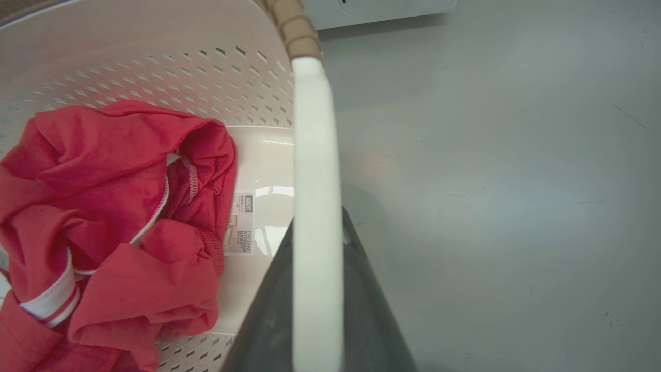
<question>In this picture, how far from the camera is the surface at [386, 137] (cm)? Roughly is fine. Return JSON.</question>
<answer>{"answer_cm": 26}</answer>
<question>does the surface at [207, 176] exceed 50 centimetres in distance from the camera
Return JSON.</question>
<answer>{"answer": false}</answer>
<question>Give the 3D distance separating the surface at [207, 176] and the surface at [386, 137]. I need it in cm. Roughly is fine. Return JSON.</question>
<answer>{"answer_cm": 18}</answer>
